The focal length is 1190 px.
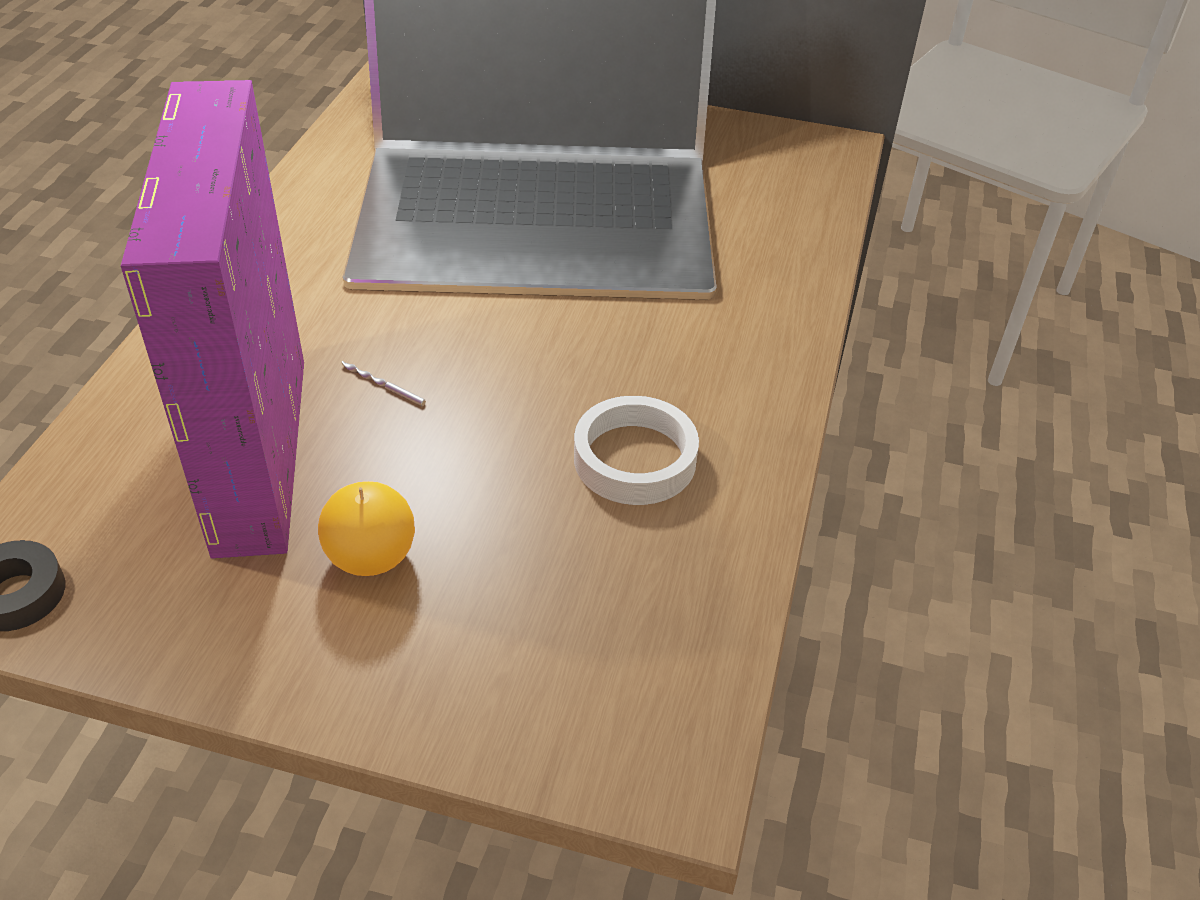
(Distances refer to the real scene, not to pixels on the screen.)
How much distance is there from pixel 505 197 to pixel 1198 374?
185.2cm

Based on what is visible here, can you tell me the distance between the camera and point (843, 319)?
1069 mm

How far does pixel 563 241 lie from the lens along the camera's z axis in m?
1.12

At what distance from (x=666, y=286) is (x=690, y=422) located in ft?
0.62

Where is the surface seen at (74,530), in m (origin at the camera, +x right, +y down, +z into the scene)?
(-0.382, 0.058, 0.866)

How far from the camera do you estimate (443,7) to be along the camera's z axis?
1.15 m

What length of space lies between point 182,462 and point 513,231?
1.476 ft

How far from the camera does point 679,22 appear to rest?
115.5 cm

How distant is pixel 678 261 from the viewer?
3.617ft

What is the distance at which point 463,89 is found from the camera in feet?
3.90

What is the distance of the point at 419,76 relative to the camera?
1.18 metres

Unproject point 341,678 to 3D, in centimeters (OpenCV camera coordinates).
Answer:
(-17.0, 15.0, 78.5)

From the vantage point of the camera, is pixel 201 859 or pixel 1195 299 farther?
pixel 1195 299

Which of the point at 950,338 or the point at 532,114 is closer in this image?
the point at 532,114

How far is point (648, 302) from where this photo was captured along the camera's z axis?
1077mm

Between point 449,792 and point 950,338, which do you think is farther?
point 950,338

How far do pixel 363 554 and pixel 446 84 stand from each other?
577 mm
